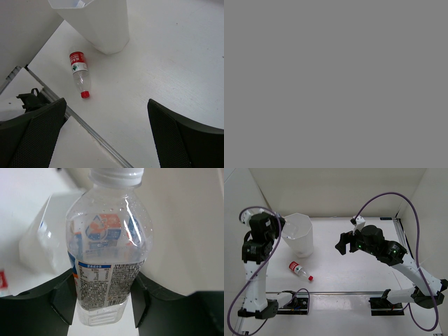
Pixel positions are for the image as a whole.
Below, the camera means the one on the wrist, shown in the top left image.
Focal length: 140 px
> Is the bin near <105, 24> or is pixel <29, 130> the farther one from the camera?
That's the bin near <105, 24>.
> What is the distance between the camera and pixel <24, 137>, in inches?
The camera is 3.2 inches from pixel <24, 137>.
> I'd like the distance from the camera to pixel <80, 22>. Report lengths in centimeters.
36.6 centimeters.
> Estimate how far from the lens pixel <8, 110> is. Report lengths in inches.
Looks like 16.3 inches.
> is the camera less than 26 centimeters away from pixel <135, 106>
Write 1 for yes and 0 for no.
0
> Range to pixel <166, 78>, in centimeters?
Close to 49.2 centimeters.
